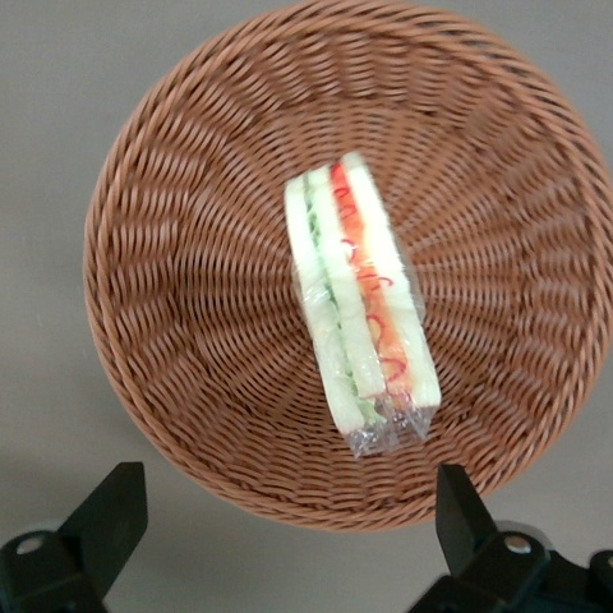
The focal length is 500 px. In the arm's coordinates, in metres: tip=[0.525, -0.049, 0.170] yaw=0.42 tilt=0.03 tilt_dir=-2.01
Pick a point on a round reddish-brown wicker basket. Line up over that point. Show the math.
Round reddish-brown wicker basket: at (174, 321)
Going straight down, the gripper lands at: (317, 349)
Error right in the picture ≈ -0.091 m
Error up in the picture ≈ 0.019 m
Picture right, in the arm's axes = (cos(yaw), sin(yaw)) = (cos(0.42), sin(0.42)) = (0.913, 0.408)
Picture up, in the arm's axes = (-sin(yaw), cos(yaw)) = (-0.408, 0.913)
Move = error right * picture right + error up * picture up = -0.091 * (0.913, 0.408) + 0.019 * (-0.408, 0.913) = (-0.091, -0.020) m
Goal = tip + move = (0.525, -0.049) + (-0.091, -0.020) = (0.434, -0.069) m
Distance to move = sqrt((-0.091)^2 + (-0.020)^2) = 0.093 m
Already lined up (within 0.02 m)? 0.093 >= 0.02, so no
